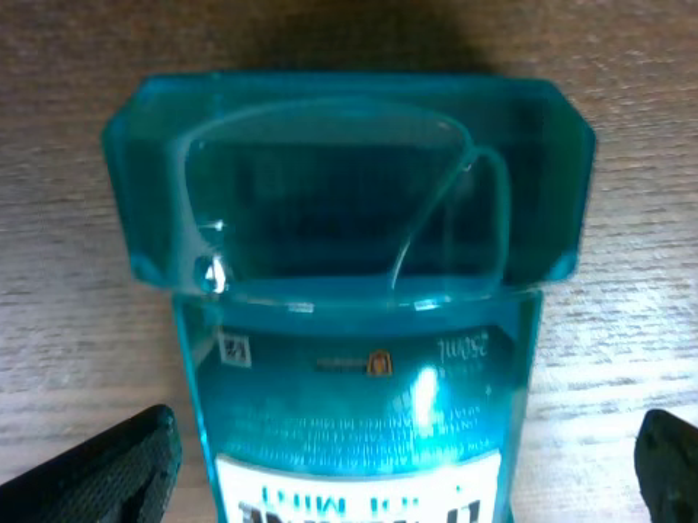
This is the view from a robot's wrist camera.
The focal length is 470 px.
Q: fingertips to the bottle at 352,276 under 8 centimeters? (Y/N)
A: Y
